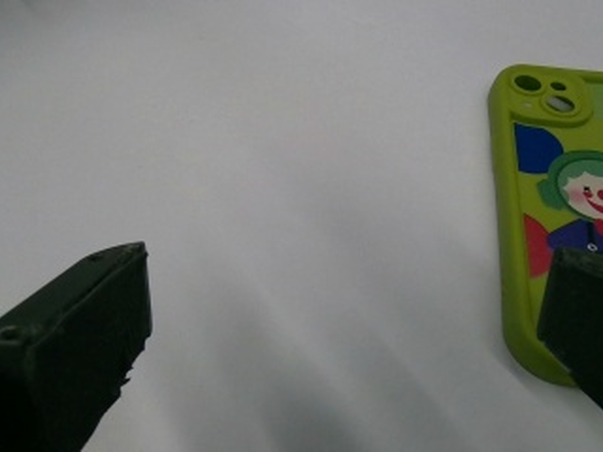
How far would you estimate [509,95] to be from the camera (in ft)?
0.623

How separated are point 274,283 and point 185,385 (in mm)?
46

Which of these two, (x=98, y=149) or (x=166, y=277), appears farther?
(x=98, y=149)

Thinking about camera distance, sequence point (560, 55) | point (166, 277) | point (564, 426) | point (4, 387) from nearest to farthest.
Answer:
point (4, 387) → point (564, 426) → point (166, 277) → point (560, 55)

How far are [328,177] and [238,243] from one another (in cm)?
5.0

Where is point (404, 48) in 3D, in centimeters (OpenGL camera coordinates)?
(5.9, 10.2, -23.4)

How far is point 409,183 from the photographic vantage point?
7.01 inches

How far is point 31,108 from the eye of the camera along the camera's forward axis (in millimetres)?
222

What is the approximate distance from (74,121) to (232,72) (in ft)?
0.287

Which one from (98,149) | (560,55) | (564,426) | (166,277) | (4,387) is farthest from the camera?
(560,55)

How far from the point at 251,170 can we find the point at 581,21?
218 millimetres

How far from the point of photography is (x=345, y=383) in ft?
0.438

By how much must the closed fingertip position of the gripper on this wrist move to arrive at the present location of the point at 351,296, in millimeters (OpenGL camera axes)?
(9, -19, -38)

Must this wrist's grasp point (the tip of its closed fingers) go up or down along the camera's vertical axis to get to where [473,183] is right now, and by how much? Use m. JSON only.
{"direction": "up", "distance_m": 0.025}

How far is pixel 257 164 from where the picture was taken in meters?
0.189

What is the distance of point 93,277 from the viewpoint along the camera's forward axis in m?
0.072

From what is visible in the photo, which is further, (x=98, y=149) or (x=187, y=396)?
(x=98, y=149)

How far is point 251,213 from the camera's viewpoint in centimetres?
17.4

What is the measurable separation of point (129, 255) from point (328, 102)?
15.4 cm

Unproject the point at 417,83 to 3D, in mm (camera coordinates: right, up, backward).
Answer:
(61, 75, -215)

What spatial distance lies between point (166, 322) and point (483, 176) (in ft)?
0.471

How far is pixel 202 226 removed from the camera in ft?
0.563

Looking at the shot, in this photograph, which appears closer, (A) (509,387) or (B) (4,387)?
(B) (4,387)

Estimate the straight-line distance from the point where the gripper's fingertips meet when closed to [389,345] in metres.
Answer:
0.048

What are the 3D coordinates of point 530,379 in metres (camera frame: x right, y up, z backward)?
(0.074, -0.049, -0.130)

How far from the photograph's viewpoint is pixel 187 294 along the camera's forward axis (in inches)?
6.08

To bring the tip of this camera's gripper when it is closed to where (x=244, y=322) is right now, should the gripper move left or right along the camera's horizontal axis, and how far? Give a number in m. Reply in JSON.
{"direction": "left", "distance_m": 0.030}
